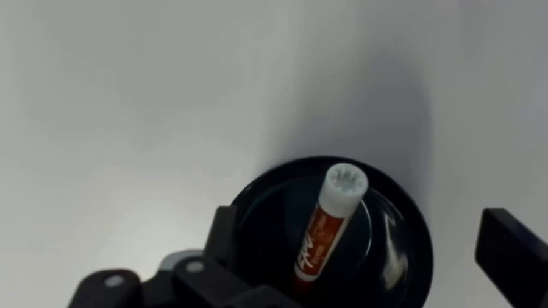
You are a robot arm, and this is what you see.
Find the depth of the spot at (x=456, y=212). Answer: About 11.7 inches.
I want to know how far the spot at (x=18, y=260) is from the spot at (x=118, y=58). Answer: About 6.1 inches.
Find the distance between the spot at (x=201, y=222) and the camera. Answer: About 11.8 inches.
